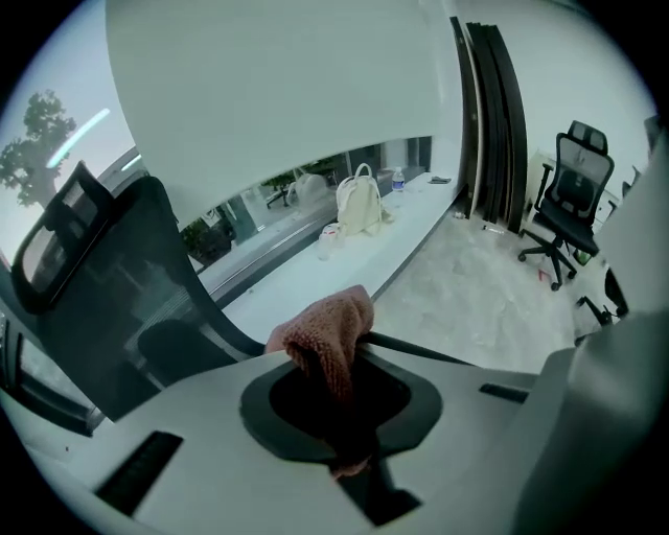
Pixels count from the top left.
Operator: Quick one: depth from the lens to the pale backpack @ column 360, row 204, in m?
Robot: about 0.649 m
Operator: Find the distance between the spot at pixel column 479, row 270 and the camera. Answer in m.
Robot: about 0.873 m
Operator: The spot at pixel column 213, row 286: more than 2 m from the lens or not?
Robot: no
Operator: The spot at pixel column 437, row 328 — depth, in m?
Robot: about 0.719 m
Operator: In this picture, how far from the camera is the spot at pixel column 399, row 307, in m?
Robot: about 0.851 m
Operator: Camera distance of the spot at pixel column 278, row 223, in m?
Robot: about 0.906 m
